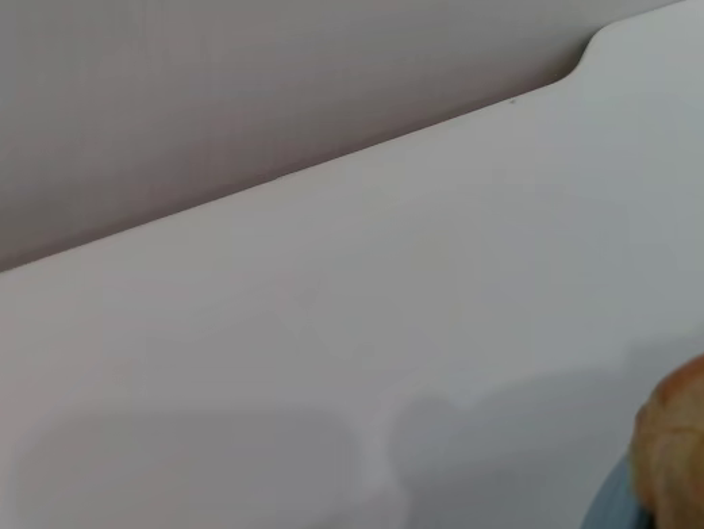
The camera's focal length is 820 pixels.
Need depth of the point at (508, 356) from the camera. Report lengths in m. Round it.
0.30 m or so.
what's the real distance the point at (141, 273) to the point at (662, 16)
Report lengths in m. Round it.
About 0.31 m, straight-line.
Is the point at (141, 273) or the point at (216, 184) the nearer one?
The point at (141, 273) is the nearer one.
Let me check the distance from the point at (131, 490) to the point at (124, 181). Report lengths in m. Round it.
Roughly 0.12 m.
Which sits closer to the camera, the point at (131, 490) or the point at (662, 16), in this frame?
the point at (131, 490)
